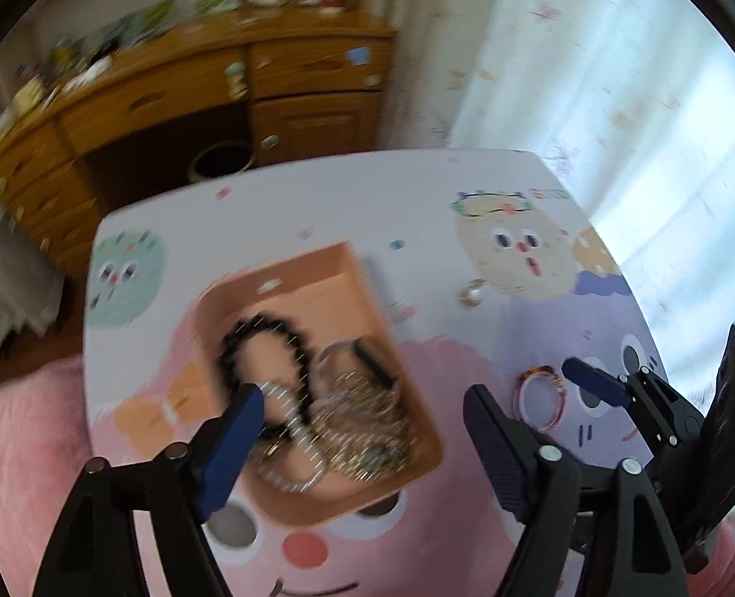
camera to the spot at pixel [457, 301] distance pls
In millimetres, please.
286 mm

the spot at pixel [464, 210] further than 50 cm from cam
no

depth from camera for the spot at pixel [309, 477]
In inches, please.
7.8 in

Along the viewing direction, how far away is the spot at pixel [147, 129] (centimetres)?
53.3 cm

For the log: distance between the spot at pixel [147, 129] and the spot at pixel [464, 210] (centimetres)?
73.5 cm

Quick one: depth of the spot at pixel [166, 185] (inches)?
37.0 in

